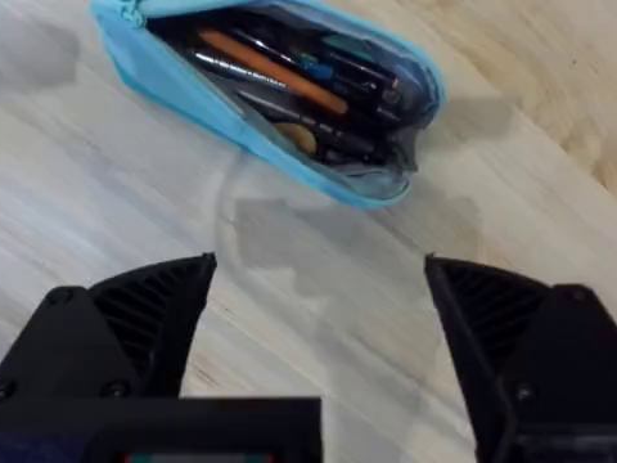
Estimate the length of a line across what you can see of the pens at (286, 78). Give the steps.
True span ~ 10.7 cm
Endpoints: (202, 31), (346, 111)
Span in the image = sqrt((346 - 202)**2 + (111 - 31)**2) = 165 px
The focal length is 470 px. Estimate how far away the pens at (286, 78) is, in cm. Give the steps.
Distance from the camera = focal length * true span / span in the image = 470 * 10.7 / 165 = 30.5 cm
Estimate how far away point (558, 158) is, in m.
0.37
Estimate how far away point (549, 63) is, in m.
0.35
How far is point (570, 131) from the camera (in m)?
0.36
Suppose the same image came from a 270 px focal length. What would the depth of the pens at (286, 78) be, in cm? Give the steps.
Distance from the camera = focal length * true span / span in the image = 270 * 10.7 / 165 = 17.5 cm
